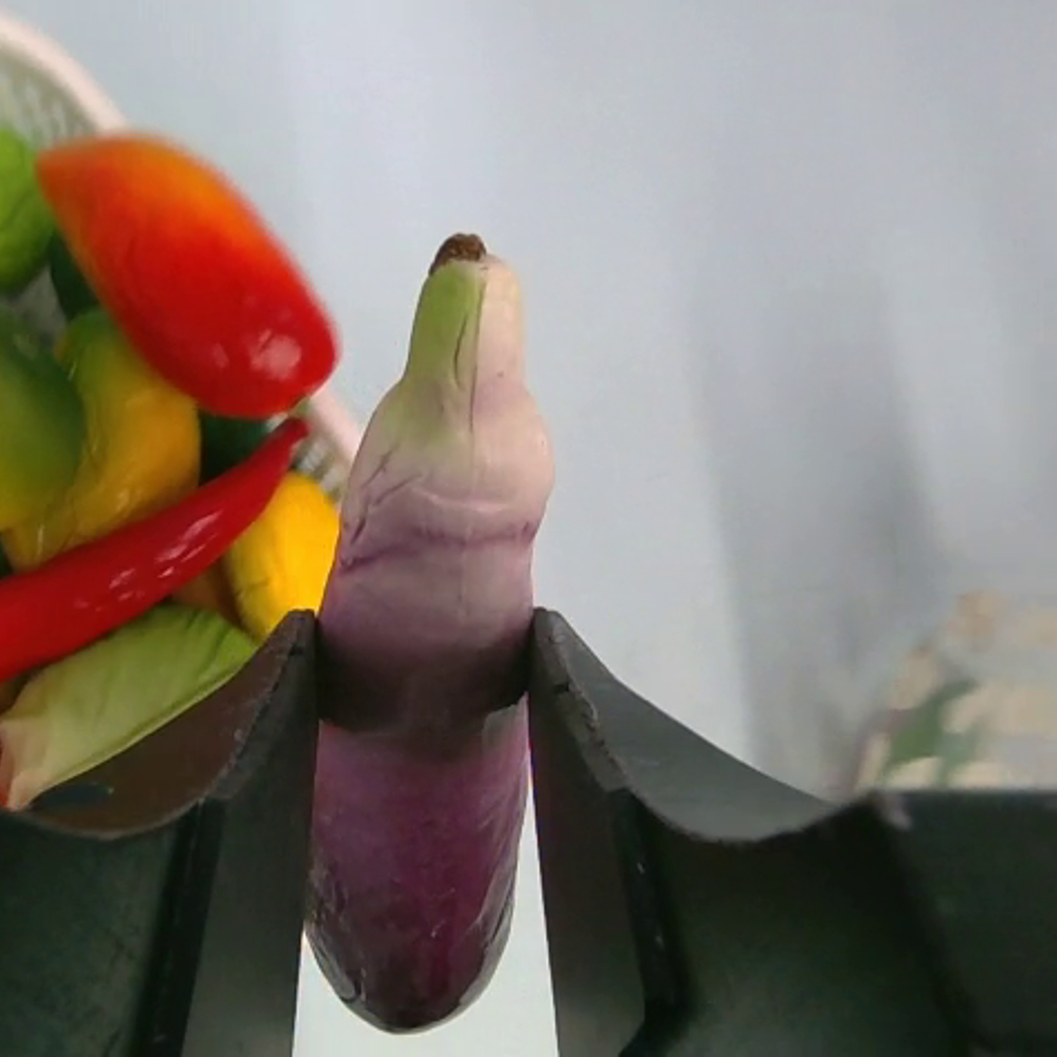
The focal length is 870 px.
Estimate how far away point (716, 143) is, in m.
0.428
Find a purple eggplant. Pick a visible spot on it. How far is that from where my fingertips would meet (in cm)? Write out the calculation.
Where the fingertips would meet: pixel (427, 621), depth ~ 14.9 cm
Purple eggplant: pixel (442, 469), depth ~ 11.8 cm
Forward = object depth - fingertip depth = 11.8 - 14.9 = -3.1 cm
Right of the fingertips ~ 0.2 cm
Down from the fingertips ~ -2.4 cm
Total distance = sqrt(forward**2 + right**2 + down**2) = sqrt((-3.1)**2 + 0.2**2 + (-2.4)**2) = 3.9 cm
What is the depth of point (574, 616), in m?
0.395
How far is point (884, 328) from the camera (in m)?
0.430
